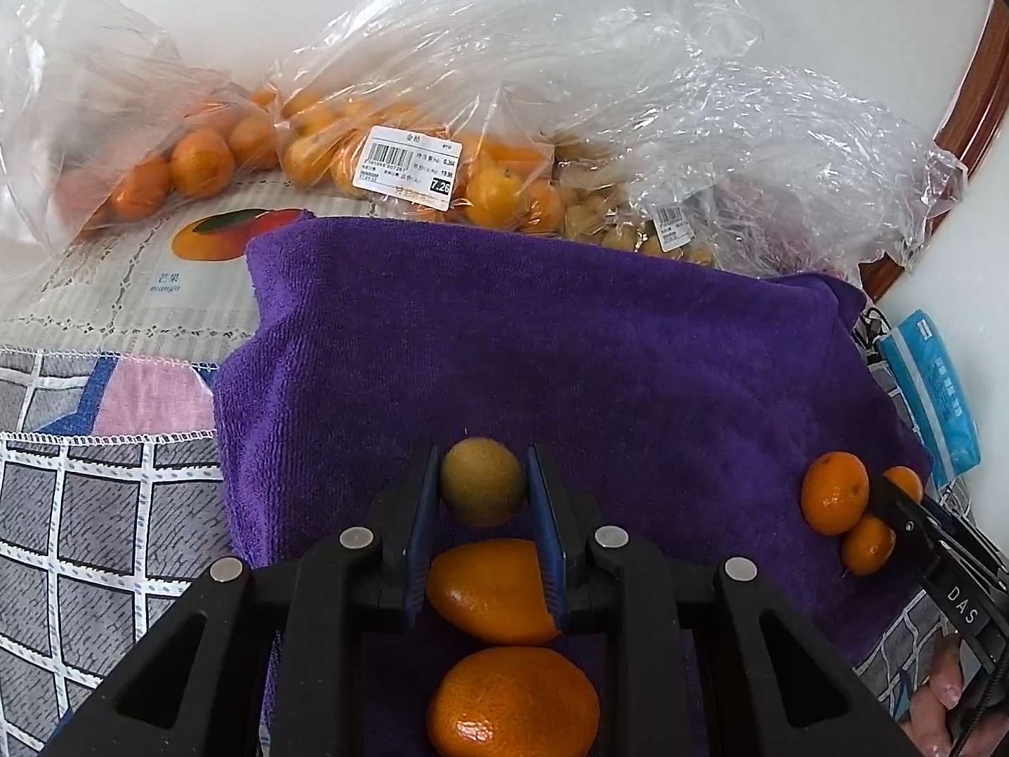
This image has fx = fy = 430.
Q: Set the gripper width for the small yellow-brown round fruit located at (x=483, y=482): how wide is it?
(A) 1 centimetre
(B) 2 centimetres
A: B
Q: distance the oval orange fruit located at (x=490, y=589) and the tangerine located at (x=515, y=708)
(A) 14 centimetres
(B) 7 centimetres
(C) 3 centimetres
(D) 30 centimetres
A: C
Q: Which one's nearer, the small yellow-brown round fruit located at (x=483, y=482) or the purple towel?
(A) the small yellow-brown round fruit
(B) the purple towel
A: A
